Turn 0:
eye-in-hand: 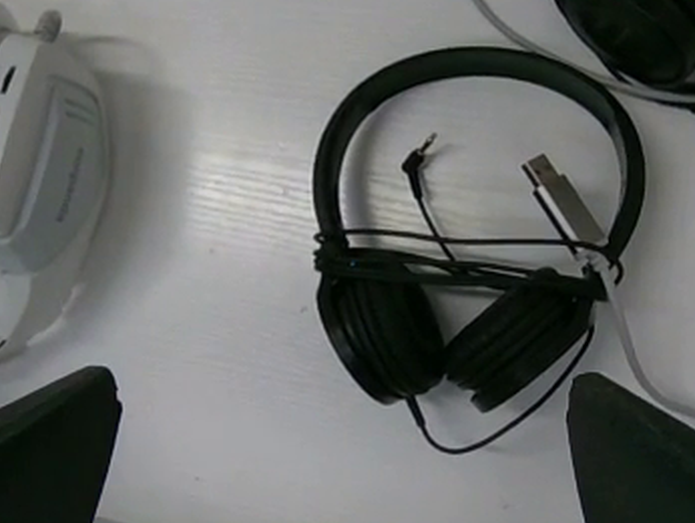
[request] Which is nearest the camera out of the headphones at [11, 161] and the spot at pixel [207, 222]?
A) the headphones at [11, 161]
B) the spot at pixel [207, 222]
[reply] A) the headphones at [11, 161]
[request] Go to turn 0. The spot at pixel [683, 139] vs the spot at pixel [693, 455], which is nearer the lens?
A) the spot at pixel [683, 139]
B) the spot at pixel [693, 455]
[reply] B) the spot at pixel [693, 455]
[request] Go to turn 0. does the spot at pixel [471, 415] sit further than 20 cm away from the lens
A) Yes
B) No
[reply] A) Yes
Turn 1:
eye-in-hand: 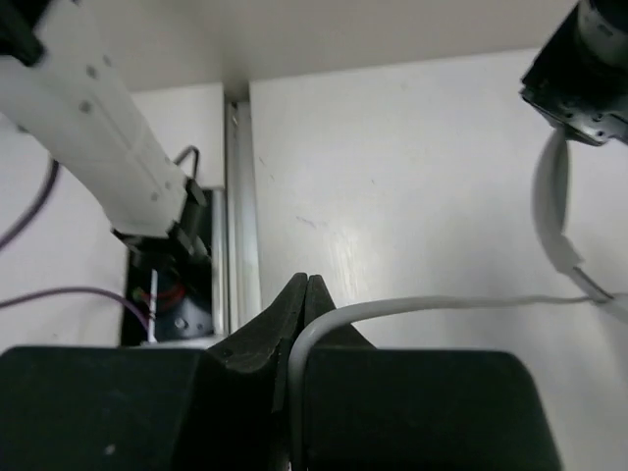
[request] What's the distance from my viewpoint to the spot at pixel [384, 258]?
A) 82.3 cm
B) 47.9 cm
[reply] B) 47.9 cm
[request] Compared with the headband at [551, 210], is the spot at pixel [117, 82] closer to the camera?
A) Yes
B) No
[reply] A) Yes
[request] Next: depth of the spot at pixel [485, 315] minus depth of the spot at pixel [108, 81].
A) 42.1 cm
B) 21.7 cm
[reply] B) 21.7 cm
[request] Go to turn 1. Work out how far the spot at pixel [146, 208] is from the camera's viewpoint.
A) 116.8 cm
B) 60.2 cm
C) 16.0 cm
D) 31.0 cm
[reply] D) 31.0 cm
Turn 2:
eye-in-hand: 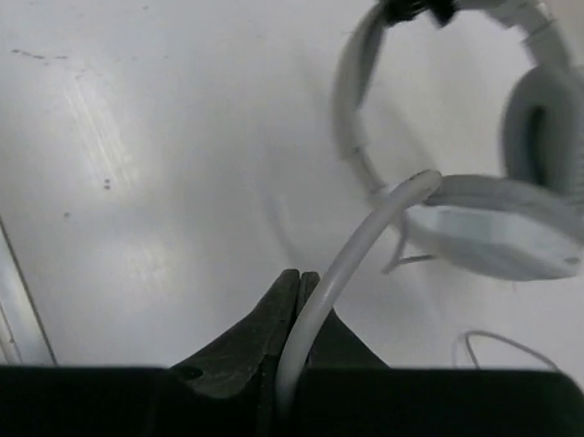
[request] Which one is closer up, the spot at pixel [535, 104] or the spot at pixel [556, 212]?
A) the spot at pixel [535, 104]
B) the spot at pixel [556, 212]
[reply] B) the spot at pixel [556, 212]
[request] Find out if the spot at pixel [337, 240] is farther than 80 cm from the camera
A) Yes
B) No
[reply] B) No
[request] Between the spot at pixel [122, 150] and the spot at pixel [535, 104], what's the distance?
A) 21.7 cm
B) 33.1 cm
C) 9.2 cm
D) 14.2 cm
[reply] B) 33.1 cm
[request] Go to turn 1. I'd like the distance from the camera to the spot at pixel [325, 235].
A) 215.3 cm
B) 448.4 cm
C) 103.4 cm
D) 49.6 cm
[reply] D) 49.6 cm
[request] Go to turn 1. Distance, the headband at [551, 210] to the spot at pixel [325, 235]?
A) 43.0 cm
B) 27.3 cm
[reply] B) 27.3 cm
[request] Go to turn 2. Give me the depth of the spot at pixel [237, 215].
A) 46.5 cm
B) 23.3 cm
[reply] A) 46.5 cm
